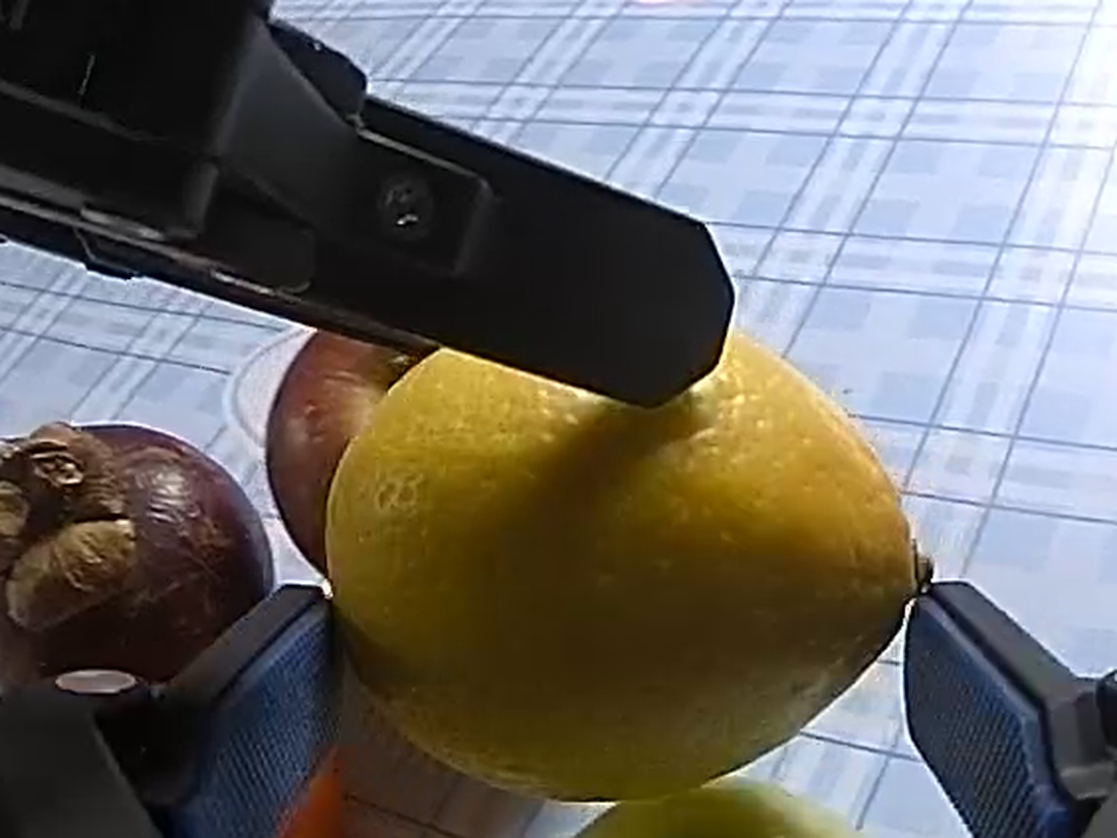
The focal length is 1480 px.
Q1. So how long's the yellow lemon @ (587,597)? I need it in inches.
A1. 2in

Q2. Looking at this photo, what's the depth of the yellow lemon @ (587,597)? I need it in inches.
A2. 5in

